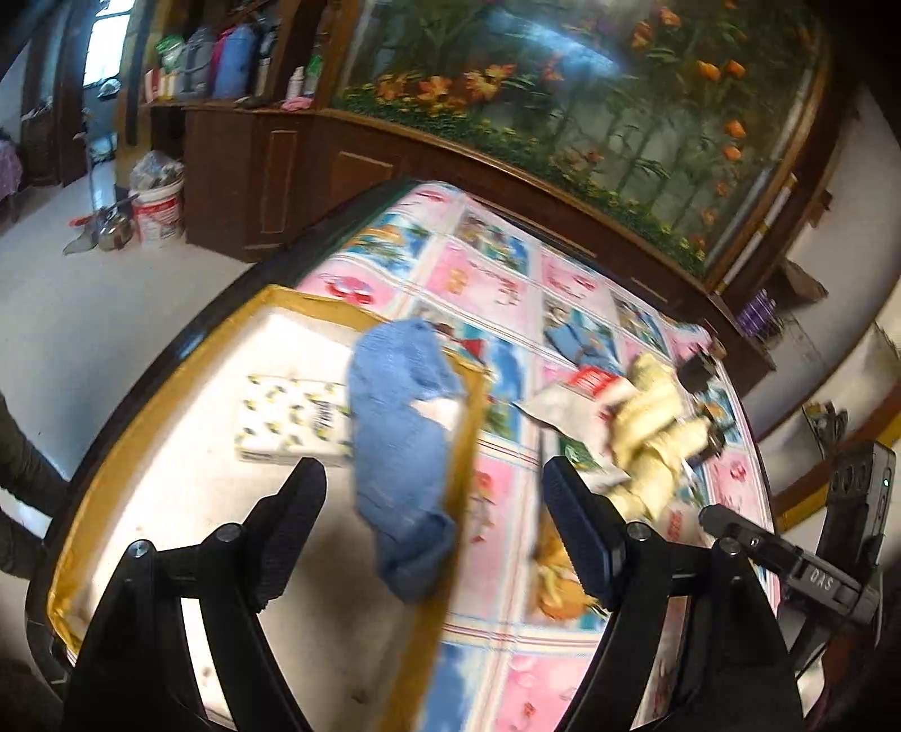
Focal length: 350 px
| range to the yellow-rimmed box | 219 millimetres |
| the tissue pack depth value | 197 millimetres |
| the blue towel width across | 57 millimetres |
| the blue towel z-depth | 194 millimetres |
